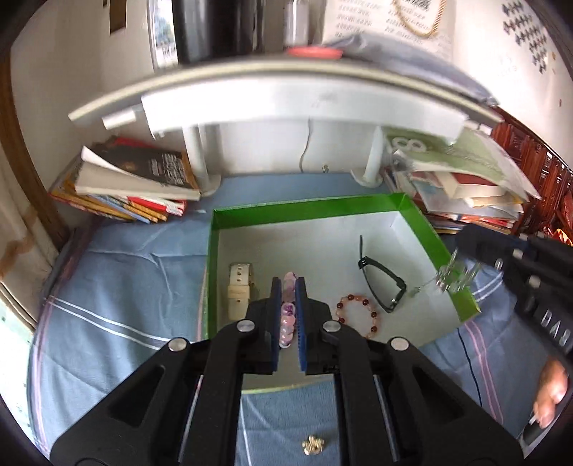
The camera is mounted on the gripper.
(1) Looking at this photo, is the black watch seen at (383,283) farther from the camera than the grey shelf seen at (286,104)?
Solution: Yes
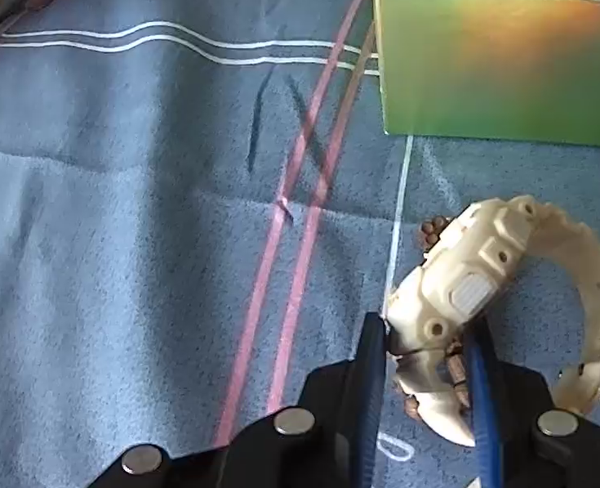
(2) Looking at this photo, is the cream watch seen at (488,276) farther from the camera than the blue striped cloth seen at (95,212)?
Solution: No
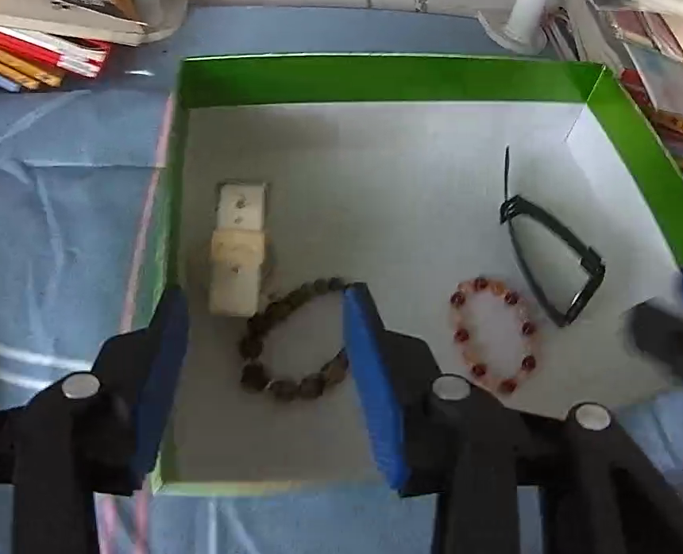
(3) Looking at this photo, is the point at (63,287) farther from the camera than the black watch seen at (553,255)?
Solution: No
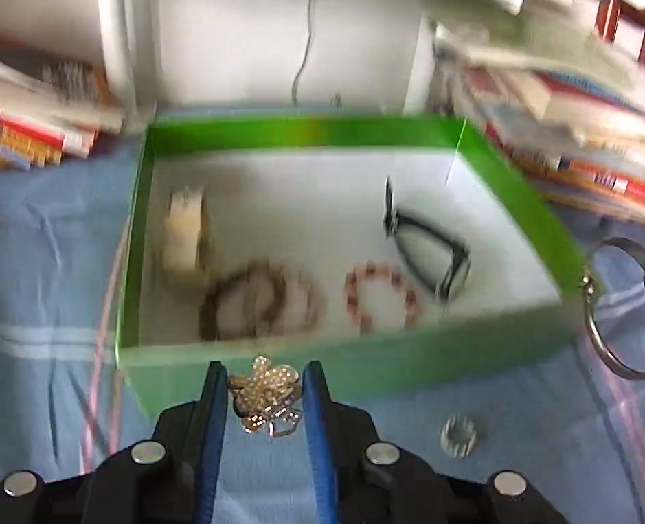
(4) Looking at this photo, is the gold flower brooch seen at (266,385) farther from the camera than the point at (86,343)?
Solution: No
